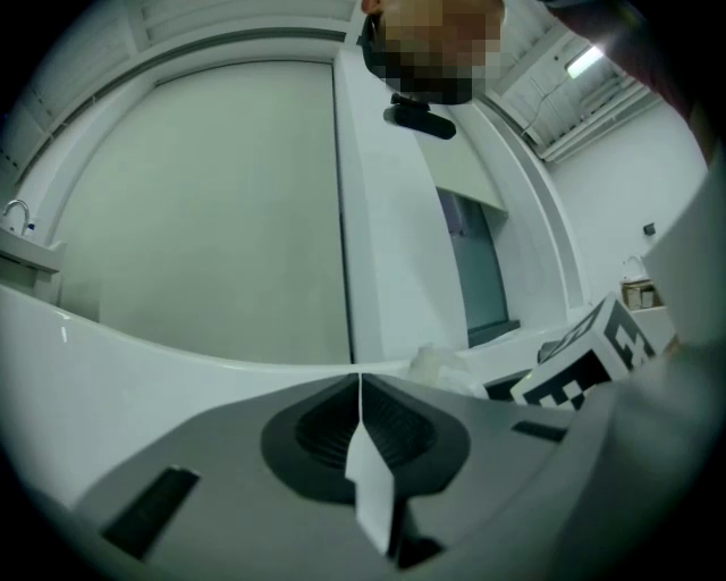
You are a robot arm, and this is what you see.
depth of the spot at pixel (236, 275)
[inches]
14.6 in
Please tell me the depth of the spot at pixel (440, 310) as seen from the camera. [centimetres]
34.0 cm
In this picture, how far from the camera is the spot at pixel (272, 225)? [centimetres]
42.5 cm
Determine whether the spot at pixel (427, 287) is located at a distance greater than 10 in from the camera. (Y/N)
Y
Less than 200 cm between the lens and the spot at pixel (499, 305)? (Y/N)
Y
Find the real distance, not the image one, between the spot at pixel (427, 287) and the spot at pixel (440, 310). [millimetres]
57 mm
